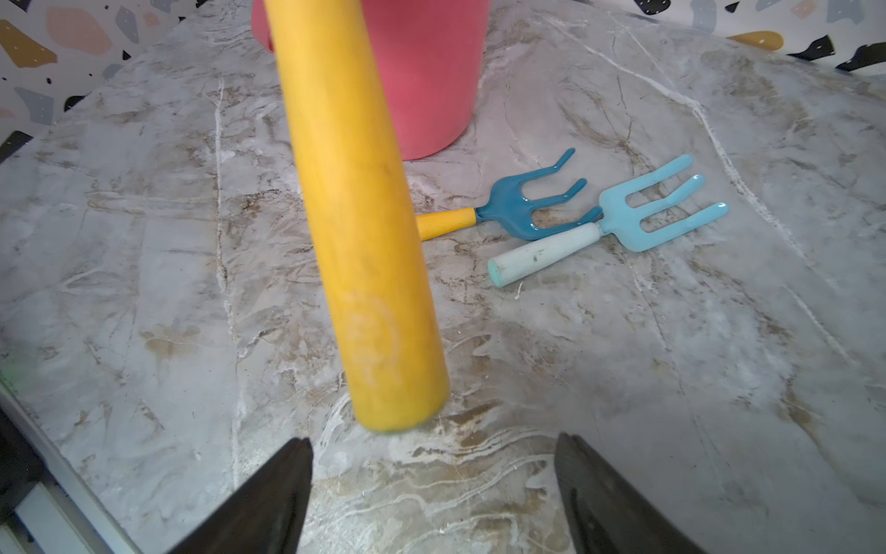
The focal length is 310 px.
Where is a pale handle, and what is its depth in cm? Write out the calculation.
Pixel: (515, 264)
Endpoints: (490, 275), (599, 229)
Apparent size = √((599 − 490)² + (275 − 229)²) = 118 px
Actual size ≈ 10.7 cm
Depth = focal length × actual size / apparent size = 310 × 10.7 / 118 = 28.1 cm
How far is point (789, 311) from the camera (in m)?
0.26
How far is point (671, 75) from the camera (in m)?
0.36
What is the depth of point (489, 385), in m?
0.25
